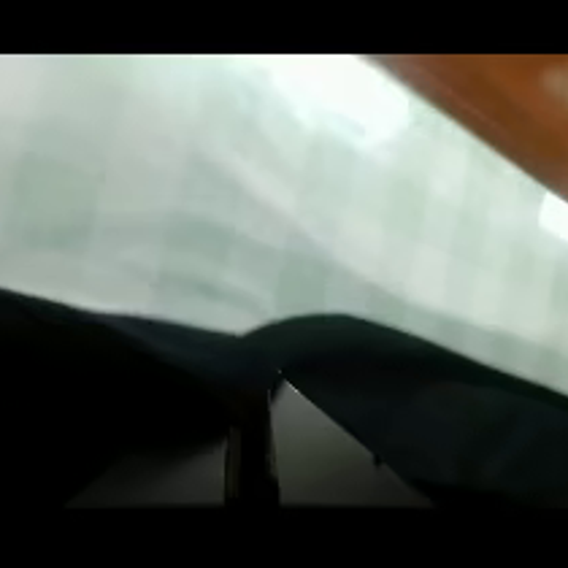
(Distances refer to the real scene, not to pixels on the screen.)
The spot at <133, 193> and the spot at <244, 109> sit about 3.2 inches from each other.
The camera sees the spot at <417, 206> at a depth of 17.5 inches.
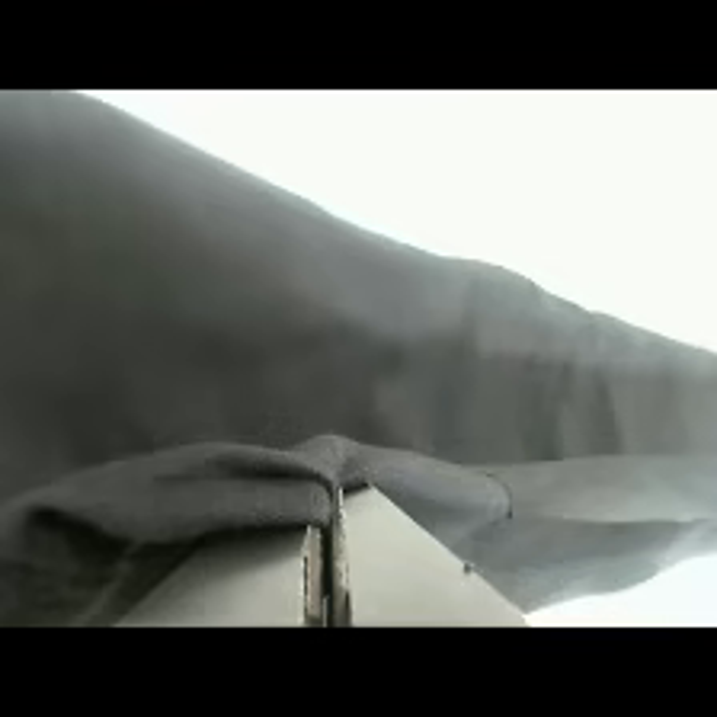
The spot at <584, 142> and the spot at <459, 209> sit about 4.2 inches from each other.
The camera sees the spot at <571, 123> at a depth of 14.8 inches.
